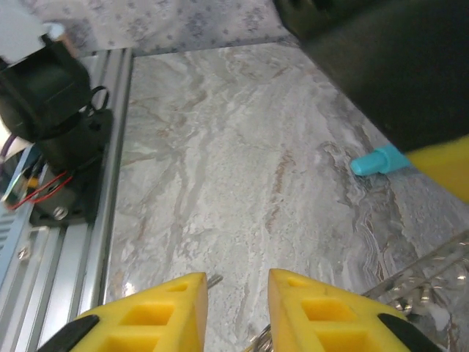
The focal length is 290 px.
State whether the teal pen @ (377, 161) appears left or right of the gripper. The lateral correction needed for the teal pen @ (377, 161) is to the right.
how far forward must the claw go to be level with the teal pen @ (377, 161)
(Unit: centimetres) No need to be exact. The approach-axis offset between the TCP and the teal pen @ (377, 161) is 24 centimetres.
